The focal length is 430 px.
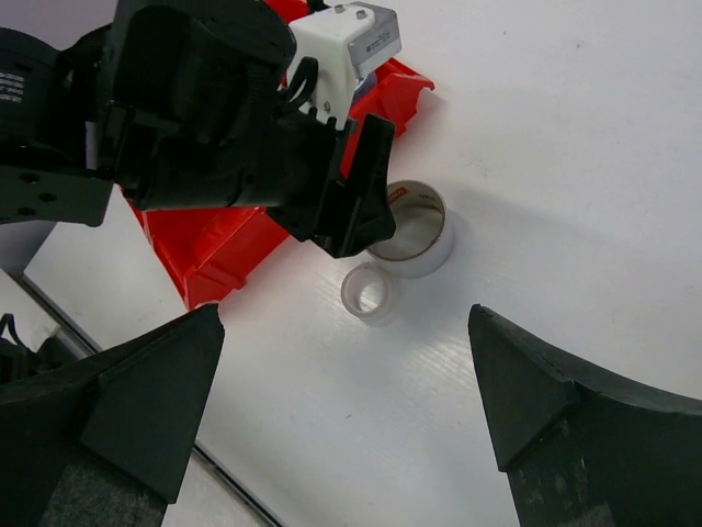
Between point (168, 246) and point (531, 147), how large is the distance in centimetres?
41.0

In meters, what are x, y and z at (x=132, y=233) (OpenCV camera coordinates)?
(-0.310, -0.037, 0.580)

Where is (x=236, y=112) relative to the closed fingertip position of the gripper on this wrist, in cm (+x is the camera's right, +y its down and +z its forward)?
(-5.0, -8.6, 4.5)

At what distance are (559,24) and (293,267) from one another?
389 mm

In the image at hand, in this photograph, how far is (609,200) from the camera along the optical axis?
380mm

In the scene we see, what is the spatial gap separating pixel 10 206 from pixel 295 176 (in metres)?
0.143

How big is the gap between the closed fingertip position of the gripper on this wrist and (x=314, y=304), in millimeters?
302

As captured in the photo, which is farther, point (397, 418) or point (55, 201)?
point (397, 418)

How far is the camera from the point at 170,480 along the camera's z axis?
0.110 m

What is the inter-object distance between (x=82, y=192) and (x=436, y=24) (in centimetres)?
46.9

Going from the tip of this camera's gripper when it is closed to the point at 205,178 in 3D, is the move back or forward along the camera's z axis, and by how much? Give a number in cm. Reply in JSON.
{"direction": "forward", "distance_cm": 7.6}

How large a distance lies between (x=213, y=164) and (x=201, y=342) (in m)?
0.122

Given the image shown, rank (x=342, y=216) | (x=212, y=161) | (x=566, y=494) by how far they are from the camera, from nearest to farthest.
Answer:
(x=566, y=494) → (x=212, y=161) → (x=342, y=216)

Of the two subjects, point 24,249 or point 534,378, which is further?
point 24,249

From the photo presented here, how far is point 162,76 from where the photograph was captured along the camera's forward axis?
0.179 metres

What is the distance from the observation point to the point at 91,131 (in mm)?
196

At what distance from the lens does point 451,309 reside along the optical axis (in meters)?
0.396

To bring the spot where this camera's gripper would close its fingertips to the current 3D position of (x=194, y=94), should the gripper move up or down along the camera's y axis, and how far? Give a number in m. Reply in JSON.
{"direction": "up", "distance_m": 0.090}

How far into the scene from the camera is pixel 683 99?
38.7 cm

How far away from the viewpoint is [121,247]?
1.897 ft

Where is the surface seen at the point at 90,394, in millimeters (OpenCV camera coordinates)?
(-50, 25, 78)

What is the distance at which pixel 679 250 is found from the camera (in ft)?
1.140

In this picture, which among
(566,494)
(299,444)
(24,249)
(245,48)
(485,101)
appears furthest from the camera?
(24,249)

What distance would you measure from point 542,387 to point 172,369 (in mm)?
89

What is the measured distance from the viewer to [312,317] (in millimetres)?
442

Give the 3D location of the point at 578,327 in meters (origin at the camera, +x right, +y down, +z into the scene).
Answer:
(0.180, 0.056, 0.353)

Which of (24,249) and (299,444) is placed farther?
(24,249)
